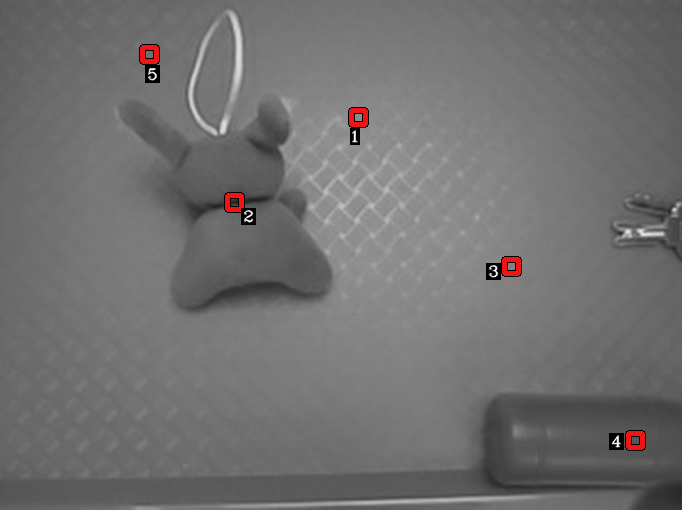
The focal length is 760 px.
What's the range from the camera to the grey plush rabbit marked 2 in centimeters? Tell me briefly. Its depth is about 26.9 cm.
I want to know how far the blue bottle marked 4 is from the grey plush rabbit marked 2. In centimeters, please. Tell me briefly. That's roughly 16.3 cm.
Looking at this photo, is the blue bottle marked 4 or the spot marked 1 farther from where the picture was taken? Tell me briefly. The farther one is the spot marked 1.
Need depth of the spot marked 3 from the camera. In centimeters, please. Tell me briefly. It's 29.5 cm away.
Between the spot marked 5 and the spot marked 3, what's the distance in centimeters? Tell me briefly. It's about 16.5 cm.
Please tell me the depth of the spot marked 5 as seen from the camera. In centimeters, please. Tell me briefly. It's 30.4 cm away.
